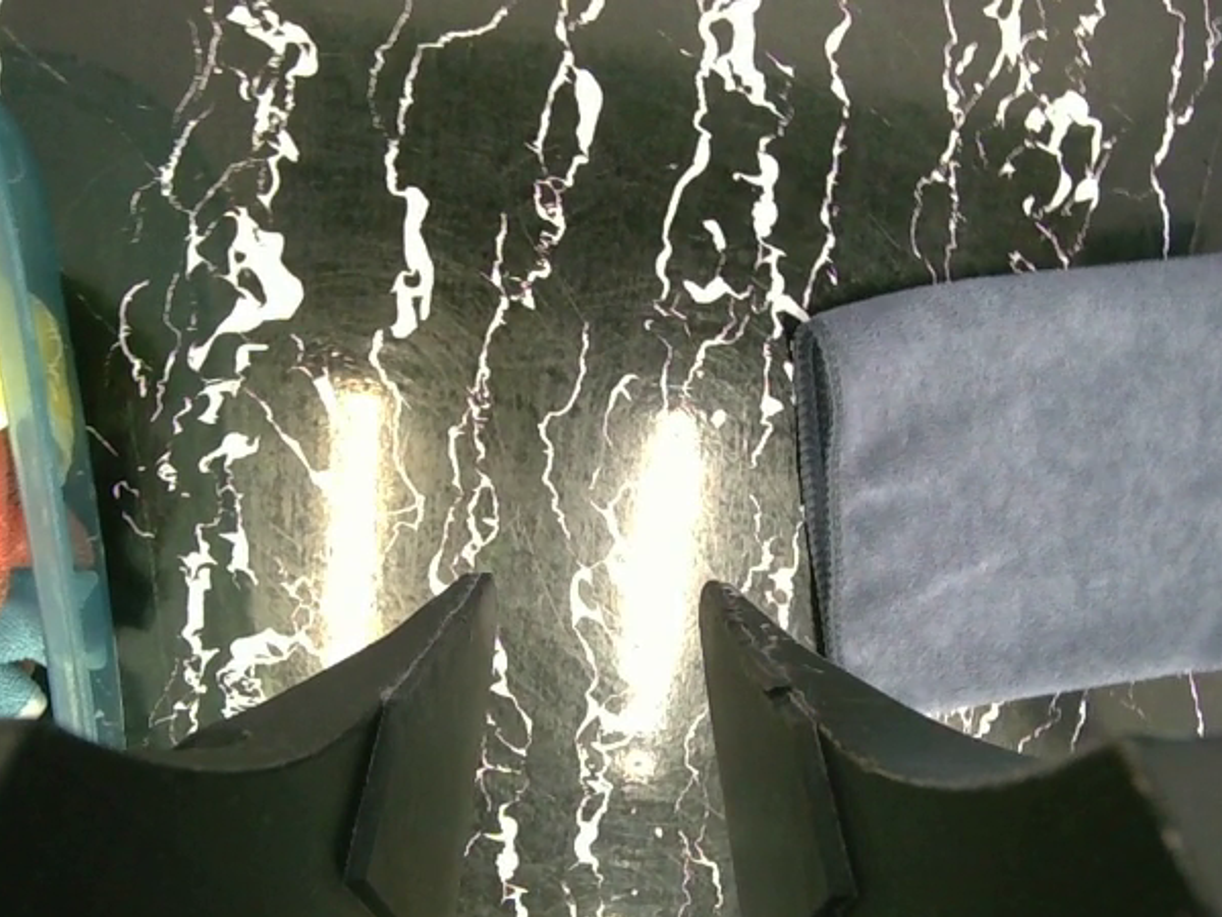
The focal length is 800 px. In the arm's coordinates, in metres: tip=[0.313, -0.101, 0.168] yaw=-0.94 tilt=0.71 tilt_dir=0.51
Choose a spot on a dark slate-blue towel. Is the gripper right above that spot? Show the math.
Dark slate-blue towel: at (1027, 447)
Where the gripper would land: (557, 482)
Offset right in the image ≈ 0.189 m
Offset up in the image ≈ 0.015 m
Image right, in the arm's axes = (cos(yaw), sin(yaw)) = (cos(-0.94), sin(-0.94)) = (0.590, -0.808)
Image up, in the arm's axes = (-sin(yaw), cos(yaw)) = (0.808, 0.590)
Move = offset right * image right + offset up * image up = 0.189 * (0.590, -0.808) + 0.015 * (0.808, 0.590) = (0.124, -0.144) m
New position = tip + move = (0.313, -0.101) + (0.124, -0.144) = (0.437, -0.245) m
Length of the move = sqrt(0.124^2 + (-0.144)^2) = 0.190 m
Lined up (within 0.02 m)? 0.190 >= 0.02, so no
